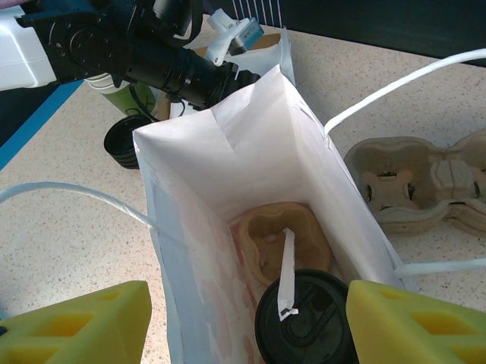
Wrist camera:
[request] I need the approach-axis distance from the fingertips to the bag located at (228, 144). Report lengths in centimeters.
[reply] Still 15.3 cm.
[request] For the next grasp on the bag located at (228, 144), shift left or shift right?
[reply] Left, I think.
